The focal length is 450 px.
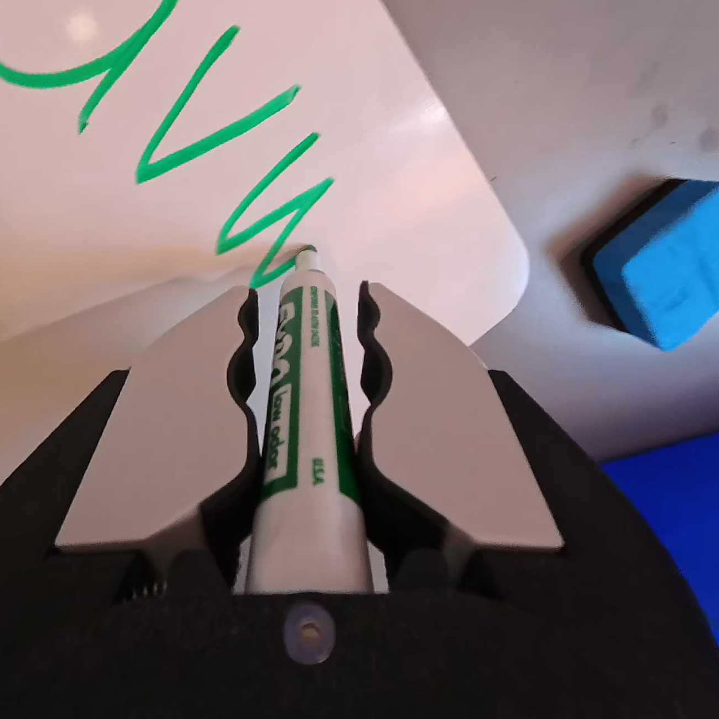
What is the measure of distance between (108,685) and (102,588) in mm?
13

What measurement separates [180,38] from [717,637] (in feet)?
1.49

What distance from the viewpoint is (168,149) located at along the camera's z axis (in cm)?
13.0

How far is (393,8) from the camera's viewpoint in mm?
133

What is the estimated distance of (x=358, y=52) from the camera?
0.14 m

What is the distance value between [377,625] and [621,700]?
2.4 cm

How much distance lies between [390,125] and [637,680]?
0.484 feet

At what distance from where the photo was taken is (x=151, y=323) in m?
0.15

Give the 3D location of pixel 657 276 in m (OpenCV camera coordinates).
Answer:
(0.110, -0.033, 0.179)

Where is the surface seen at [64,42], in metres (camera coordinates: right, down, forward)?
(-0.084, -0.091, 0.111)

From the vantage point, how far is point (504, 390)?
93mm

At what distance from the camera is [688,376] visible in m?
0.24

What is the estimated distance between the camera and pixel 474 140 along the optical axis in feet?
0.52

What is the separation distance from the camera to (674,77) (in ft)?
0.56

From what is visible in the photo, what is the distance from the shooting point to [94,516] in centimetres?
6.4

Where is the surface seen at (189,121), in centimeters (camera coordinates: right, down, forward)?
(-5.4, -7.5, 12.8)

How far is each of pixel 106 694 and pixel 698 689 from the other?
0.06 meters
